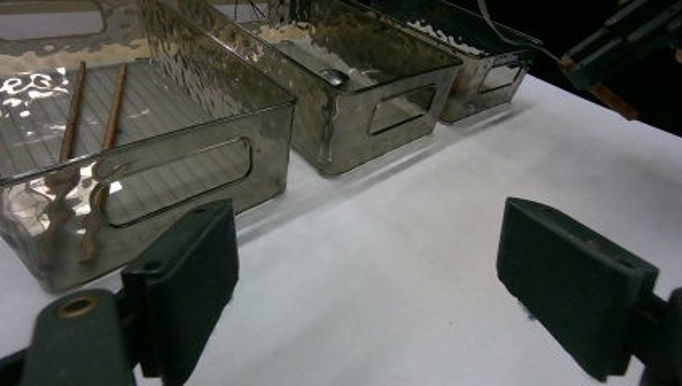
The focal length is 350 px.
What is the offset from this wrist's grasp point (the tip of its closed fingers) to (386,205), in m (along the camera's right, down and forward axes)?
(0.026, 0.002, 0.157)

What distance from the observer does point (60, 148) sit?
9.93 inches

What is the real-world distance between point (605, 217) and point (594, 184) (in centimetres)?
5.3

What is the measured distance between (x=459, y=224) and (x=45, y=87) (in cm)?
37.4

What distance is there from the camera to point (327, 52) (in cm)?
46.5

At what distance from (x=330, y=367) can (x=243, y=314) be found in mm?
53

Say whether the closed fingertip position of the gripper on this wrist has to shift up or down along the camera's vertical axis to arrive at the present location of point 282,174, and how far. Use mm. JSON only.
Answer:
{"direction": "up", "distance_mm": 21}

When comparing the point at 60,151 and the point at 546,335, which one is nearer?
the point at 546,335

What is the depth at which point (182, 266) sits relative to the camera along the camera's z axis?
0.067 m

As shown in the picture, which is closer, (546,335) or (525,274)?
(525,274)

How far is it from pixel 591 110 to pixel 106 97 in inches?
23.35

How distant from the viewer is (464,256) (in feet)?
0.799

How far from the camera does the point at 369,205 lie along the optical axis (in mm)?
267

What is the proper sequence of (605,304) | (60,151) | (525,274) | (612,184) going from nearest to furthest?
(605,304) → (525,274) → (60,151) → (612,184)

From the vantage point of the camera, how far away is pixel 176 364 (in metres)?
0.066

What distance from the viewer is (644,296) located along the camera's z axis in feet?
0.206

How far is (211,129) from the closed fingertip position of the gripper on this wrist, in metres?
0.109

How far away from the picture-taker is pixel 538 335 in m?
0.206

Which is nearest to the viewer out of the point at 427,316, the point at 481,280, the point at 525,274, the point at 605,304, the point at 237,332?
the point at 605,304

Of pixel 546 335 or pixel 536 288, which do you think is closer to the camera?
pixel 536 288

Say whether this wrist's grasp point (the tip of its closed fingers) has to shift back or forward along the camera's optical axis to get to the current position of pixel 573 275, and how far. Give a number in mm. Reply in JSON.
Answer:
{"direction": "back", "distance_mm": 41}

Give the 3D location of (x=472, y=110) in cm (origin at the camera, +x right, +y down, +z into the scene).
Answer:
(14.9, -9.5, 39.6)

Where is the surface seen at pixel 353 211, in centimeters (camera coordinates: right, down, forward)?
(0.9, 1.3, 25.9)

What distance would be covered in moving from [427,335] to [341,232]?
85mm

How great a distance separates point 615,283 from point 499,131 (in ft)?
1.201

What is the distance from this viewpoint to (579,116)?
0.466 metres

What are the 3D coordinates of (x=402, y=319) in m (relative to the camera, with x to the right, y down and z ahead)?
(0.035, 0.072, 0.199)
